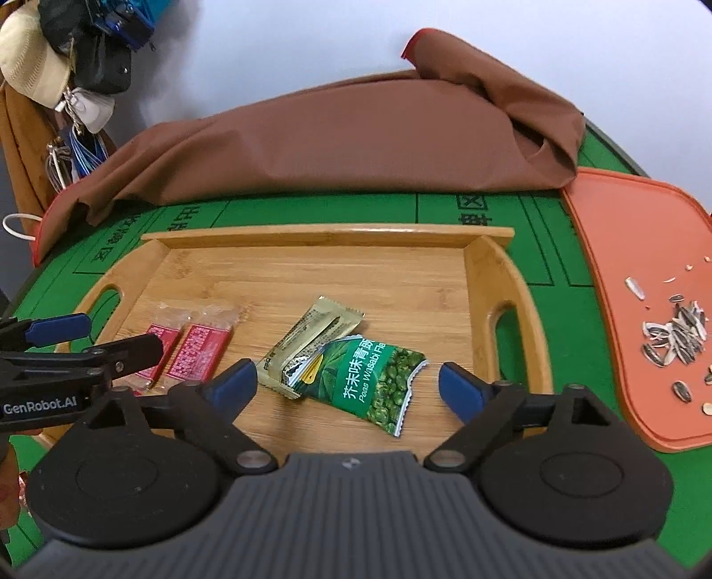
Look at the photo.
<question>Which half of the photo would you search to find the part of the orange plastic tray located at x=614, y=208, right or left?
A. right
B. left</question>
<answer>A</answer>
<question>Taking min over x of the image's centre point and the orange plastic tray located at x=614, y=208, which would be picked, the object or the centre?
A. the object
B. the centre</question>
<answer>B</answer>
